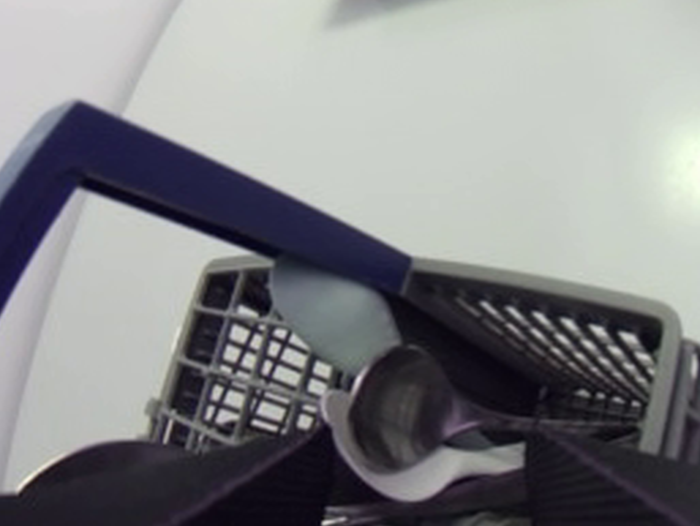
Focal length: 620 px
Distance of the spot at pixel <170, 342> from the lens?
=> Roughly 41.3 cm from the viewpoint.
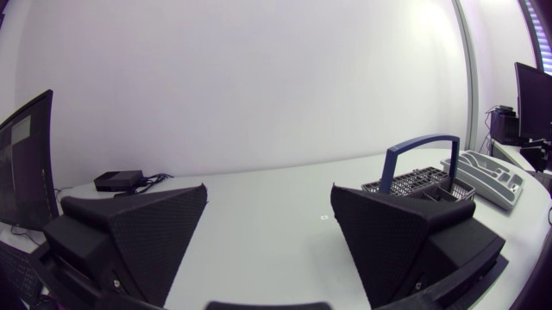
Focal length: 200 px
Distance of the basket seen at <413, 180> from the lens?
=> Roughly 30.9 cm from the viewpoint.
